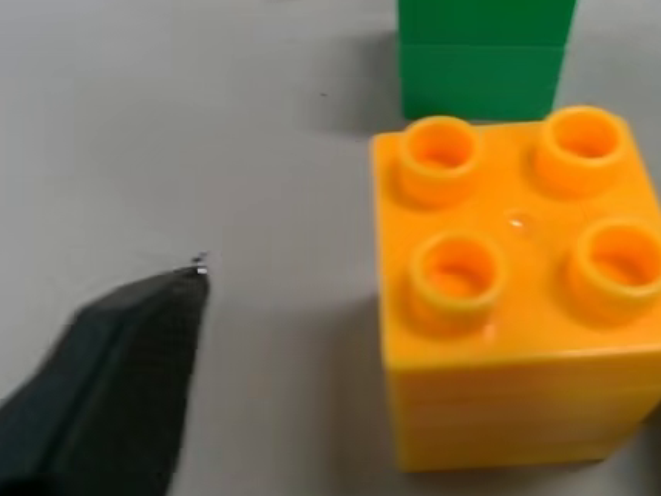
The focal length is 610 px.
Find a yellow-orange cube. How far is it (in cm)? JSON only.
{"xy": [544, 319], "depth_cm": 6.2}
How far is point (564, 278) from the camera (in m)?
0.07
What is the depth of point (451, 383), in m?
0.06
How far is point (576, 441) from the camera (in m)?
0.07
